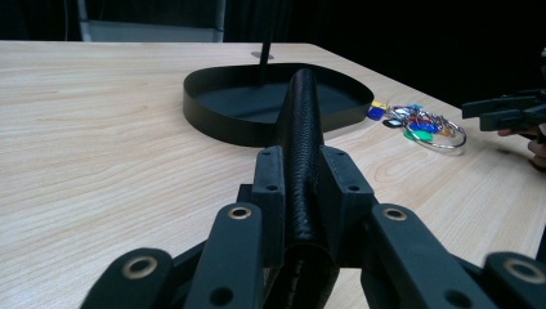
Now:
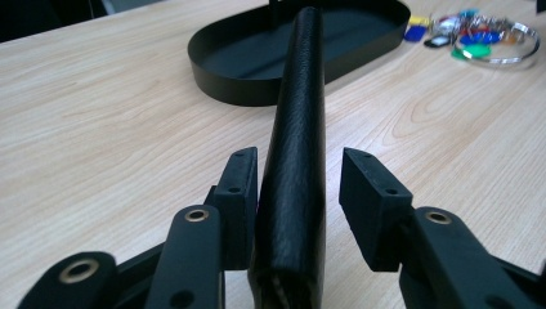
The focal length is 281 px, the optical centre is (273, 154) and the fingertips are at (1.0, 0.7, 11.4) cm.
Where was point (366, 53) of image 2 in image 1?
[338, 119]
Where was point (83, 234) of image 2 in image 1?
[41, 239]
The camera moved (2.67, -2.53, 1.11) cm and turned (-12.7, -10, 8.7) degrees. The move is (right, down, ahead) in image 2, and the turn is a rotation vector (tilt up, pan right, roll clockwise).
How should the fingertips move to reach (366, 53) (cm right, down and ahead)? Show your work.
Same point in image 1: (338, 119)
Lens distortion: small
With the camera's turn undone = (338, 119) rotated by (12.7, 10, -8.7) degrees = (386, 34)
Disparity in x = 386 - 366 = 20 px
Pixels from centre = 386 - 273 = 113 px
Depth = (focal length * move right - pixels from centre * move ahead) / disparity = (281 * 2.67 - 113 * 1.11) / 20 = (750.27 - 125.43) / 20 = 624.84 / 20 = 31.2 cm
Right of the camera ≈ 10.4 cm
Down from the camera ≈ -11.4 cm
Offset = (right, down, depth) - fingertips = (10.4, -11.4, 31.2) - (1.0, 0.7, 11.4) = (9.4, -12.1, 19.8) cm
Between the fingers? no
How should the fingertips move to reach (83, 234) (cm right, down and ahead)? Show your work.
Same point in image 1: (41, 239)
Lens distortion: small
With the camera's turn undone = (41, 239) rotated by (12.7, 10, -8.7) degrees = (130, 194)
Disparity in x = 130 - 83 = 47 px
Pixels from centre = 130 - 273 = -143 px
Depth = (focal length * move right - pixels from centre * move ahead) / disparity = (281 * 2.67 - (-143) * 1.11) / 47 = (750.27 - (-158.73)) / 47 = 909 / 47 = 19.3 cm
Right of the camera ≈ -13.2 cm
Down from the camera ≈ 5.6 cm
Offset = (right, down, depth) - fingertips = (-13.2, 5.6, 19.3) - (1.0, 0.7, 11.4) = (-14.2, 4.9, 7.9) cm
Between the fingers? no
